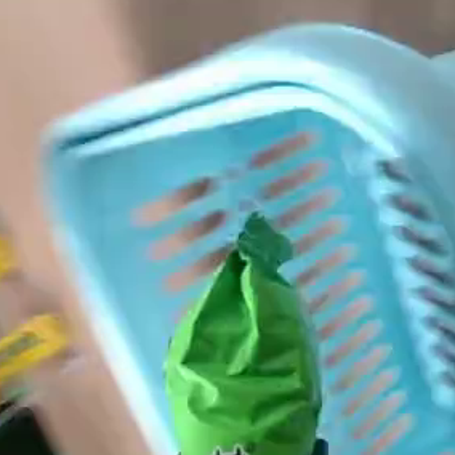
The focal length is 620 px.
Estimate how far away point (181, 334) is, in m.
0.12
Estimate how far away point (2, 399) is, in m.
0.98
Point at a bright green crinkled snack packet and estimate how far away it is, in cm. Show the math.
Pixel: (242, 367)
Edges: (177, 433), (318, 416)
Span in the image = sqrt((318 - 177)^2 + (433 - 416)^2) = 142 px
True span: about 2.8 cm
Distance from the camera = focal length * true span / span in the image = 620 * 2.8 / 142 = 12.2 cm
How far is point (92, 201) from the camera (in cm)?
28.7
